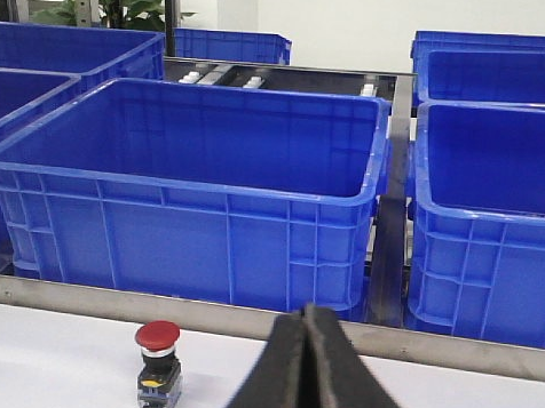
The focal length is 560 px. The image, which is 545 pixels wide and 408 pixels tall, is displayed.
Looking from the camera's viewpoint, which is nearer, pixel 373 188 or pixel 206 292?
pixel 373 188

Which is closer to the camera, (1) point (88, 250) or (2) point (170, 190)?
(2) point (170, 190)

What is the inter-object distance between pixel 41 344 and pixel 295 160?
1.404 ft

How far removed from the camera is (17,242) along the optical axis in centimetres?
66.4

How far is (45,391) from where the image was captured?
0.544m

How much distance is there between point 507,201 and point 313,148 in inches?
11.61

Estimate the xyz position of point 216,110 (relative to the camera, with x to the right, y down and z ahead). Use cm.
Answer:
(-8.3, -14.1, 85.1)

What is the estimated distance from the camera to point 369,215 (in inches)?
22.10

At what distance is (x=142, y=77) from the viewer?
106.6cm

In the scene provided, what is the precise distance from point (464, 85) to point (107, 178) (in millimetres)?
717

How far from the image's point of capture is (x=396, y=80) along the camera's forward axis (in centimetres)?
140.8

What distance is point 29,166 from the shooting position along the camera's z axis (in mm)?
602

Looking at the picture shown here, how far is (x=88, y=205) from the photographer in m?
0.609

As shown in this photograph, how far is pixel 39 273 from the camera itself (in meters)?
0.677

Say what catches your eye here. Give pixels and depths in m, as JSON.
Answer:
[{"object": "red-capped push button", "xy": [158, 367], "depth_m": 0.502}]

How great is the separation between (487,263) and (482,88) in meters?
0.597

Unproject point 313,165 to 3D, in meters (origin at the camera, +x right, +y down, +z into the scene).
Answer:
(0.062, -0.059, 0.852)
